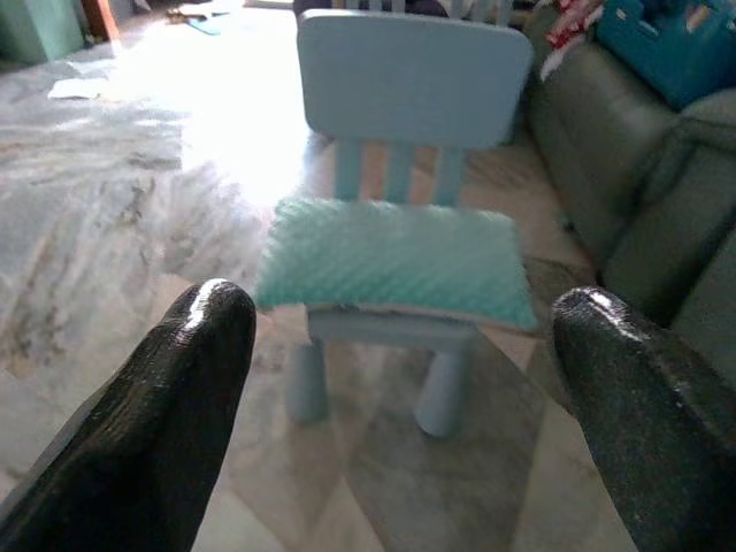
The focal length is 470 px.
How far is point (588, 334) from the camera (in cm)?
8.9
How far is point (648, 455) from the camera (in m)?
0.071
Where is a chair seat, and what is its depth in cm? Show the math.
Pixel: (376, 253)
Edges: (266, 250), (524, 271)
Size in pixels = √((524 - 266)² + (271 - 250)²) = 259 px
Physical size ≈ 41.5 cm
Depth = focal length · physical size / size in pixels = 470 · 41.5 / 259 = 75.3 cm
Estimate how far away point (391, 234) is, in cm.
76.4
